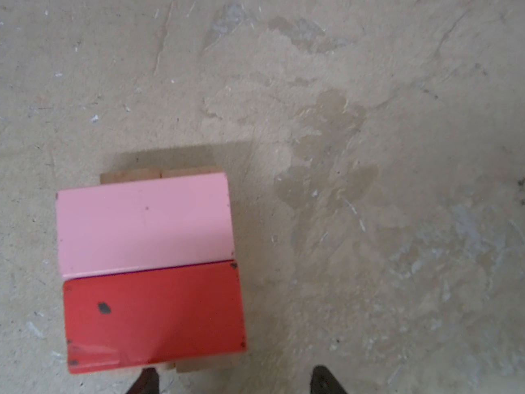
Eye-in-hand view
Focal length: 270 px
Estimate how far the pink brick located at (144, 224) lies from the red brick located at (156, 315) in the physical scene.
2.9cm.

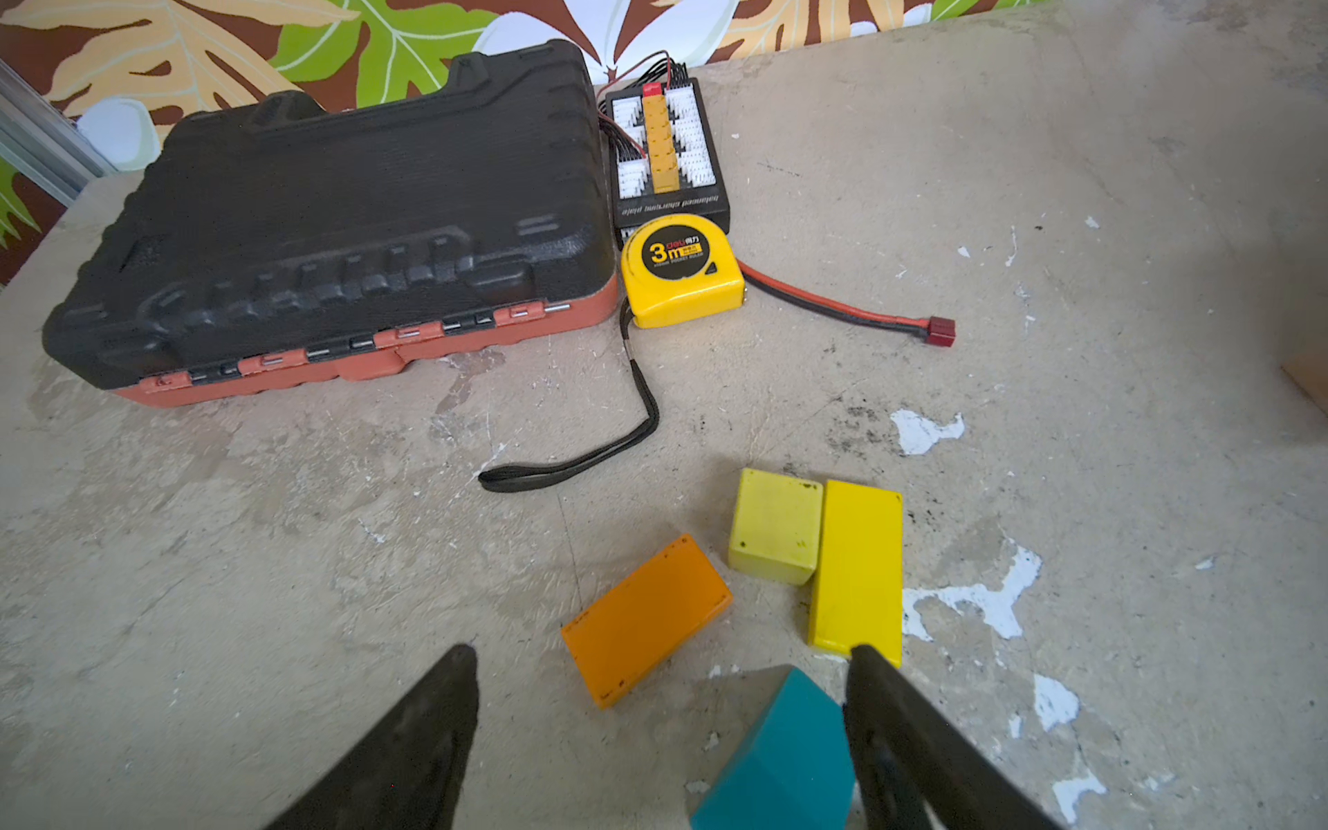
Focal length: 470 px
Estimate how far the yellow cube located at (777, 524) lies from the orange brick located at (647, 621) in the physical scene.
5.6cm.

